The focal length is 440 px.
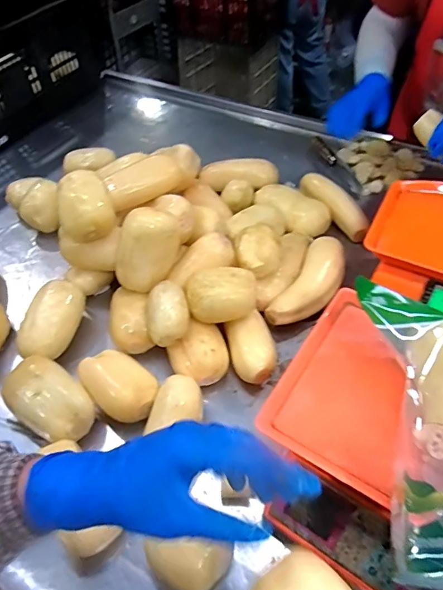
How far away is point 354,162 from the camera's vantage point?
95.3 centimetres

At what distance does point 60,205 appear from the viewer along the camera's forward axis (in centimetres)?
62.6

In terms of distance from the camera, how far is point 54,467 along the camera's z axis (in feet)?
1.029

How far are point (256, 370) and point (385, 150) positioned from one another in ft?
2.105

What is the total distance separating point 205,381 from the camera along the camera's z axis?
1.980 feet

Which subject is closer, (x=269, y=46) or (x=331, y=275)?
(x=331, y=275)

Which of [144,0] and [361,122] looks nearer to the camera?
[361,122]

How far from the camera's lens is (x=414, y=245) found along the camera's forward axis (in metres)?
0.647

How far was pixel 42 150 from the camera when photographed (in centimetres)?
104.7

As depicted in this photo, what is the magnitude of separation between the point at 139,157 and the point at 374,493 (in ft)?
1.996

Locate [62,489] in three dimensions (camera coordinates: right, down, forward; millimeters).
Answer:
(-108, 132, 299)

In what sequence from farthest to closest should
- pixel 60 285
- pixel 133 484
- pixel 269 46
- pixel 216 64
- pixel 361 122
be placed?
pixel 216 64 → pixel 269 46 → pixel 361 122 → pixel 60 285 → pixel 133 484

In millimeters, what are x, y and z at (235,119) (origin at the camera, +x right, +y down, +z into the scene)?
(34, -439, 1100)

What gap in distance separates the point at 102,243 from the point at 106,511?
1.439 feet

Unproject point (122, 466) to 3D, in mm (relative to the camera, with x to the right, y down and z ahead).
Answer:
(-67, 117, 300)

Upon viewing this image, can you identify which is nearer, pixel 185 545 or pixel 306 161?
pixel 185 545

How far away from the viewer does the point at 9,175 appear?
1008 millimetres

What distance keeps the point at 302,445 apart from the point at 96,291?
0.436 metres

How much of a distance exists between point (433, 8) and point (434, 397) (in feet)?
2.459

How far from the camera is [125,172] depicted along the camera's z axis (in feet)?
2.388

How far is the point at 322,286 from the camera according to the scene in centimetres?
68.2

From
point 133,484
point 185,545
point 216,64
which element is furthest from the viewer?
point 216,64

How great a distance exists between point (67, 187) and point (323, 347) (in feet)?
1.388
